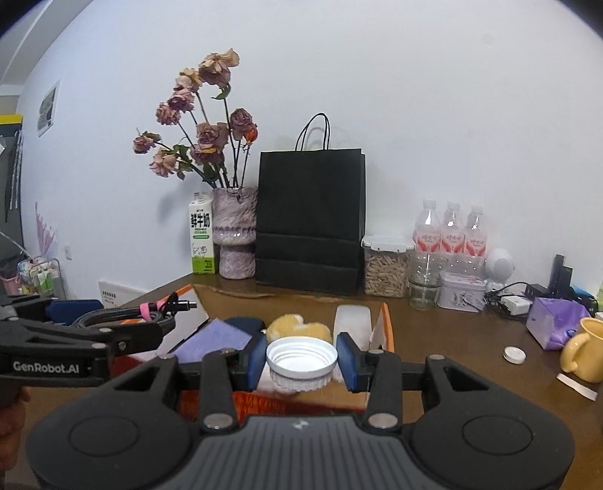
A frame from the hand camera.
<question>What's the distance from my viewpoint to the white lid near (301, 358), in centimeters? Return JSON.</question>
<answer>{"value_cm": 11.9}</answer>
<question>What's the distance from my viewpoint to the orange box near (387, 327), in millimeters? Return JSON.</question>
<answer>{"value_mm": 334}</answer>
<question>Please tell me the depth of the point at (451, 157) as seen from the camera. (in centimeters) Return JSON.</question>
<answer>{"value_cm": 59.1}</answer>
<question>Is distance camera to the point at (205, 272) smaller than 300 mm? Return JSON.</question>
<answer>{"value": false}</answer>
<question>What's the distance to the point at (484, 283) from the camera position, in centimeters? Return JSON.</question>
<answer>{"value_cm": 53.5}</answer>
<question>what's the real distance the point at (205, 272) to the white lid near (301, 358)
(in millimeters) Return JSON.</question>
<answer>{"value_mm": 735}</answer>
